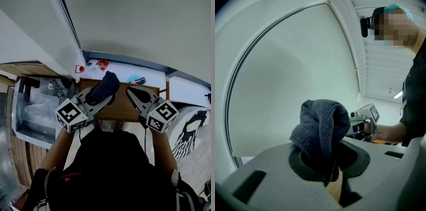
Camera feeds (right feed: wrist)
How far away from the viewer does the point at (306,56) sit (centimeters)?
40.2 cm or so.
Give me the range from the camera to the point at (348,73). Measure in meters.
I'd say 1.179 m.
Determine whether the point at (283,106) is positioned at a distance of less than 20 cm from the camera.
no
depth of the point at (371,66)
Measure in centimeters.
The camera is 151.3 cm from the point at (371,66).
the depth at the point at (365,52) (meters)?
I'd estimate 1.140 m.
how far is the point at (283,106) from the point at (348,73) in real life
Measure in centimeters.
Somewhere around 136.1 cm.
